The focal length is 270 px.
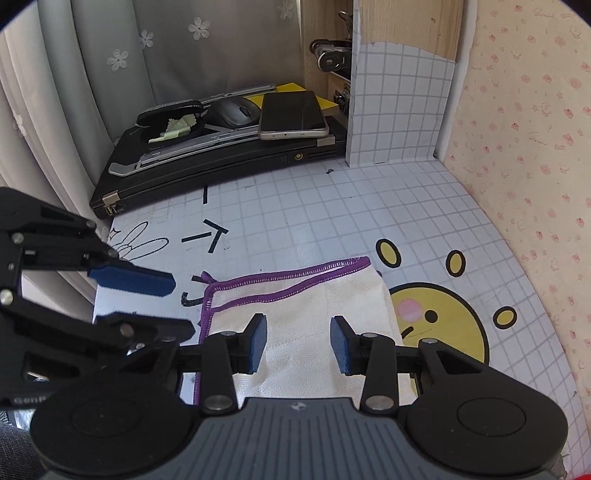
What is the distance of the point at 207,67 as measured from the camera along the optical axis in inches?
13.80

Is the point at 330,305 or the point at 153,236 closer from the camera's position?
the point at 330,305

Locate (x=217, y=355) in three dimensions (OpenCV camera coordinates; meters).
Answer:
(-0.025, 0.031, 0.080)

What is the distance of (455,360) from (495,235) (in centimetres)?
25.8

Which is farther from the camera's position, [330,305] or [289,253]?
[289,253]

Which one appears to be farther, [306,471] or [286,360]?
[286,360]

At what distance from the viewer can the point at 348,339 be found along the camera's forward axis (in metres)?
0.10

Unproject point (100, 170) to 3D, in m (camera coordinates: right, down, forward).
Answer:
(-0.273, -0.120, 0.295)

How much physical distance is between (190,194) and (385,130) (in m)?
0.24

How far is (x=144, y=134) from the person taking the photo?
0.29 meters

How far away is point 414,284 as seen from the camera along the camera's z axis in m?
0.22

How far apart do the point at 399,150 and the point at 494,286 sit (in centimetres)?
20.3

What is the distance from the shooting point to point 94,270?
13.5cm

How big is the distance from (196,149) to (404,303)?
0.913 ft

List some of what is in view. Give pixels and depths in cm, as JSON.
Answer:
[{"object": "mouse", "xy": [236, 111], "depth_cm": 31.1}, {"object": "phone", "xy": [292, 115], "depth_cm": 29.8}, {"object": "black laptop case", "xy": [222, 155], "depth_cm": 29.2}, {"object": "yellow sun drawing", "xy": [443, 318], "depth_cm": 20.3}]

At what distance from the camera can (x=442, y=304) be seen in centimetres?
21.1

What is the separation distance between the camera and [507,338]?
186 millimetres

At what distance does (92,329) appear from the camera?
0.285ft
